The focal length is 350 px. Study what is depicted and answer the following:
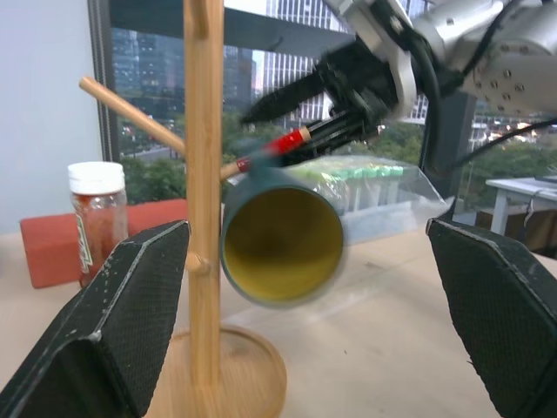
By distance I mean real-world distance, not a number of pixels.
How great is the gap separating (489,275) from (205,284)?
0.19 meters

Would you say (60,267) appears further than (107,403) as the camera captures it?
Yes

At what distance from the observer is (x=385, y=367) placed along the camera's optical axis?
291 millimetres

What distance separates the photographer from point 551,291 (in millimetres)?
60

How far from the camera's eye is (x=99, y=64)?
67.9 centimetres

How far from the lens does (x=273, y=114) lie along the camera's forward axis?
269 mm

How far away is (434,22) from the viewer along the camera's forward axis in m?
0.24

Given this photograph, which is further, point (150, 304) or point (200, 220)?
point (200, 220)

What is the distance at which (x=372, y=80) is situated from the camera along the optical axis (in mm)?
228

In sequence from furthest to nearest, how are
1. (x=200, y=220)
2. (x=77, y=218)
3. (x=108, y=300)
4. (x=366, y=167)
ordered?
(x=366, y=167)
(x=77, y=218)
(x=200, y=220)
(x=108, y=300)

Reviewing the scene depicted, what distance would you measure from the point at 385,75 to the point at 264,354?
23.6cm

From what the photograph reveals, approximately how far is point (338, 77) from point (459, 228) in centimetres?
17.4

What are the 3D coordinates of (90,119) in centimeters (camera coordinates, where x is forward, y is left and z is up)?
(64.8, 35.5, 17.0)

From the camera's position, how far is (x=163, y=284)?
0.264 ft

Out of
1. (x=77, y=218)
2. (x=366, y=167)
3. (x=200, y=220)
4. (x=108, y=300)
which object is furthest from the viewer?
(x=366, y=167)

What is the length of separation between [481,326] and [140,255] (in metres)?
0.07

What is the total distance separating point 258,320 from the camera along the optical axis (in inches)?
13.73

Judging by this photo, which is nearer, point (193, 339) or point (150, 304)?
point (150, 304)

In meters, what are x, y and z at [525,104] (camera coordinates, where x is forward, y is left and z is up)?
(0.236, -0.172, 0.073)

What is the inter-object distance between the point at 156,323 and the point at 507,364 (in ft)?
0.24

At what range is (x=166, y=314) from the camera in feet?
0.27

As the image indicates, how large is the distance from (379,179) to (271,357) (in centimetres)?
38.3

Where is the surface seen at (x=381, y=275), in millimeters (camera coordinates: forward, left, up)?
(460, -139, -89)
